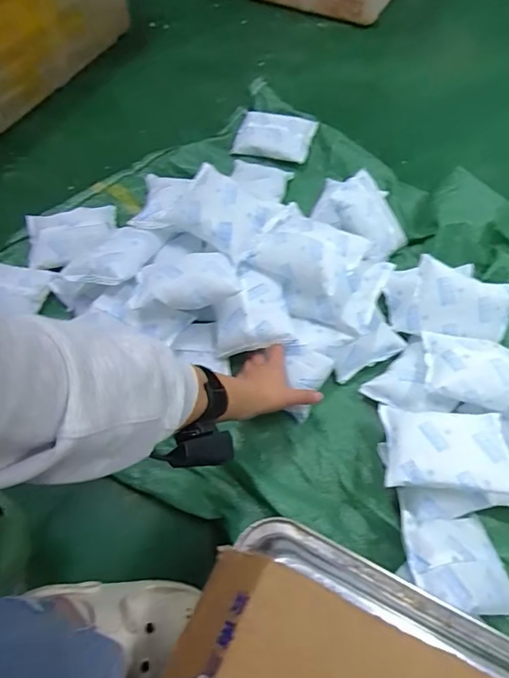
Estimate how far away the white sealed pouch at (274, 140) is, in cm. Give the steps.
Edge pixels: (237, 132), (311, 142)
Real span ~ 15.3 cm
Span in the image = sqrt((311 - 237)**2 + (142 - 132)**2) = 75 px
Focal length ~ 480 px
Depth = focal length * real span / span in the image = 480 * 15.3 / 75 = 97.9 cm
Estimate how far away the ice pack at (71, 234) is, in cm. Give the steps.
Edge pixels: (29, 241), (116, 227)
Real span ~ 15.0 cm
Span in the image = sqrt((116 - 29)**2 + (241 - 227)**2) = 88 px
Depth = focal length * real span / span in the image = 480 * 15.0 / 88 = 81.8 cm
